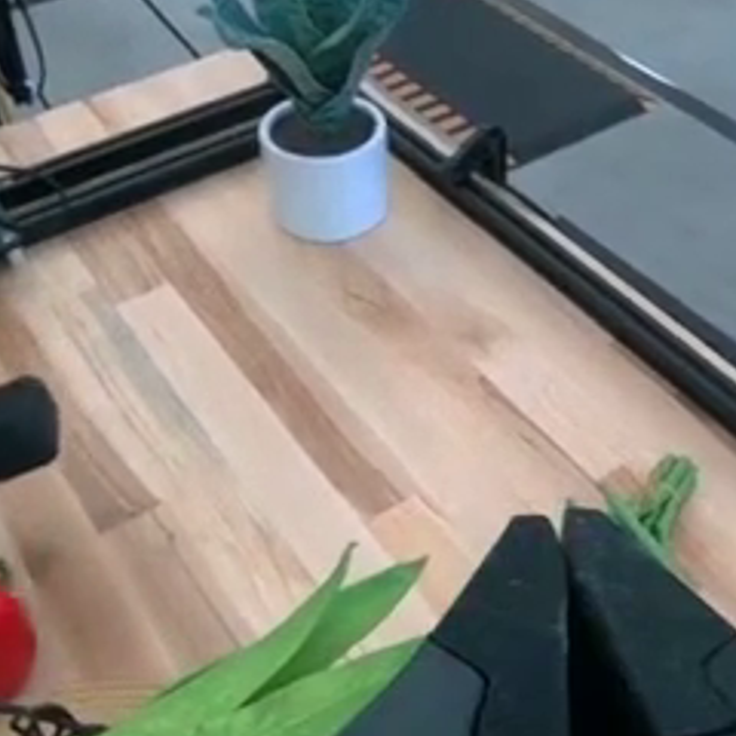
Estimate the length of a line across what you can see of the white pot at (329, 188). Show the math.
True size ≈ 9.2 cm
Edges: (269, 173), (389, 168)
Size in pixels = √((389 - 269)² + (173 - 168)²) = 120 px
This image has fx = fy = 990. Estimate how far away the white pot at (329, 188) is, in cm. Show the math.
Depth = focal length · true size / size in pixels = 990 · 9.2 / 120 = 75.9 cm
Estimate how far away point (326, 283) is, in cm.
74.5
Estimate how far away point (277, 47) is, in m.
0.664
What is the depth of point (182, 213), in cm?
80.6
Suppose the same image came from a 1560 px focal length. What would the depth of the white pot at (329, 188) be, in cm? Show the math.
Depth = focal length · true size / size in pixels = 1560 · 9.2 / 120 = 119.6 cm
